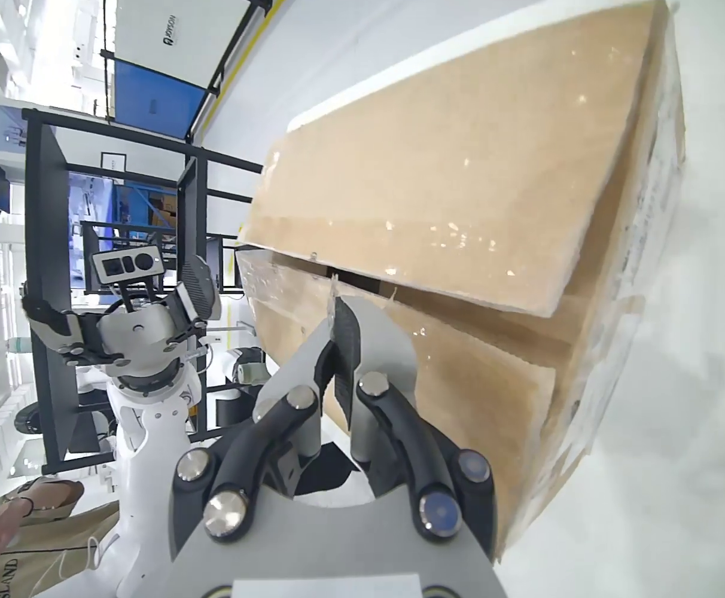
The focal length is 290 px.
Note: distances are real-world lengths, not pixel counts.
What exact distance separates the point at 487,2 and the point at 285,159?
1111 millimetres

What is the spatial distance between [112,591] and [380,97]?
0.677m

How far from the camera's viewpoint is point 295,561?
0.055 metres

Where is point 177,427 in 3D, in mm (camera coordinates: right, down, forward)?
(-235, 164, 350)

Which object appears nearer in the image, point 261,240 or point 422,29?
point 261,240

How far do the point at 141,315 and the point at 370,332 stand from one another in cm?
26.1

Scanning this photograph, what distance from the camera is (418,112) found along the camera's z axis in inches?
6.53

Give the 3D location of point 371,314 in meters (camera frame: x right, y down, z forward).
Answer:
(0.003, 0.006, 0.100)

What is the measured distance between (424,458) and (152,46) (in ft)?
10.791

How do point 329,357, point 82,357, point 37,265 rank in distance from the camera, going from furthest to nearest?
point 37,265
point 82,357
point 329,357

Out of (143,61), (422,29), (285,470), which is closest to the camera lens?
(285,470)

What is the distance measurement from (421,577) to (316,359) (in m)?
0.061

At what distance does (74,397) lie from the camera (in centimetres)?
74.2

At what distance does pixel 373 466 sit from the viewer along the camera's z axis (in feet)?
0.272

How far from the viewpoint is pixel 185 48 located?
83.28 inches

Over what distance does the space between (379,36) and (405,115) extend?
4.775ft

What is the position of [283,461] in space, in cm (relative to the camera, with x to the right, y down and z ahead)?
(-2.0, 4.1, 7.1)

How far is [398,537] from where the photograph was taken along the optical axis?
0.057m

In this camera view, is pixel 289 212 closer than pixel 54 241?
Yes

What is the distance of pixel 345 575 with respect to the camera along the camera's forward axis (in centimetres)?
5.4

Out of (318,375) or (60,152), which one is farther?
(60,152)

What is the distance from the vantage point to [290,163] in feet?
0.901

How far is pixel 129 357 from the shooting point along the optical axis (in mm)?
244
